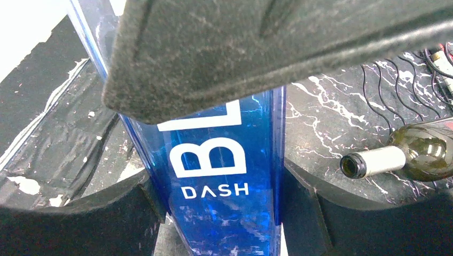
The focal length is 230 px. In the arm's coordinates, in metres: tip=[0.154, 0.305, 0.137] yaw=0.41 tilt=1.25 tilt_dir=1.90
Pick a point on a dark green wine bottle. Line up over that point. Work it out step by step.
Dark green wine bottle: pixel (415, 154)
Spot straight below the gripper: (223, 159)
Offset right in the picture: about 0.244 m
Offset up in the picture: about 0.031 m
Picture right, in the arm's axes = (cos(yaw), sin(yaw)) = (cos(0.41), sin(0.41)) = (0.917, 0.399)
Picture up, in the arm's axes = (-sin(yaw), cos(yaw)) = (-0.399, 0.917)
Move = offset right * picture right + offset up * picture up = 0.244 * (0.917, 0.399) + 0.031 * (-0.399, 0.917) = (0.211, 0.126) m
Goal = tip + move = (0.154, 0.305) + (0.211, 0.126) = (0.365, 0.431) m
Length of the move = sqrt(0.211^2 + 0.126^2) = 0.246 m
Lined up to begin with (within 0.02 m)? 0.246 >= 0.02, so no
